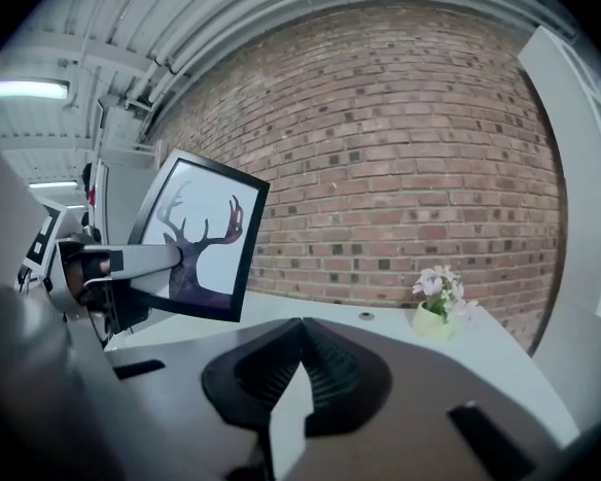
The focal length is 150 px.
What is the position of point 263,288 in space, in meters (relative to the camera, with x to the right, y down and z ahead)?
(-0.192, 0.254, 0.776)

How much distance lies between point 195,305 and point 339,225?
532 mm

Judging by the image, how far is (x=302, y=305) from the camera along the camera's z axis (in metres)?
0.628

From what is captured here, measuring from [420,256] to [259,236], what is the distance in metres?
0.697

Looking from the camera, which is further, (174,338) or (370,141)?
(370,141)

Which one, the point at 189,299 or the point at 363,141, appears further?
the point at 363,141

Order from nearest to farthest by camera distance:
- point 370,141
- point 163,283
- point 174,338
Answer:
point 163,283 < point 174,338 < point 370,141

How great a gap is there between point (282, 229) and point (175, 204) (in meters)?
0.547

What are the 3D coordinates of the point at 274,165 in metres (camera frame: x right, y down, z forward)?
(-0.121, -0.347, 0.668)

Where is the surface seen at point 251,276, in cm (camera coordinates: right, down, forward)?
(-26.5, 19.5, 80.3)

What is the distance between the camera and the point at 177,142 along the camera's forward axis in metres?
1.016

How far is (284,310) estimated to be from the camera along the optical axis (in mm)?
594

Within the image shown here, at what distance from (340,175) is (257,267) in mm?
581

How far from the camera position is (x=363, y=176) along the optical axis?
52.4 centimetres

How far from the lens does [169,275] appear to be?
0.453ft

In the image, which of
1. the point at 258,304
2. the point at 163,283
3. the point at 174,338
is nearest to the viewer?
the point at 163,283

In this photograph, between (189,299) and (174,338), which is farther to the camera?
(174,338)

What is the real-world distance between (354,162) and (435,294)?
1.682 feet

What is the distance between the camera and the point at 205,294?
0.507 ft

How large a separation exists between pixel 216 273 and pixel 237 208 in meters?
0.081

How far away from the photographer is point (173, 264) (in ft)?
0.437

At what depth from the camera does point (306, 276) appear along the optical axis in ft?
2.198

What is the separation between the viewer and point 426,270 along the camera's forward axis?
0.394 meters
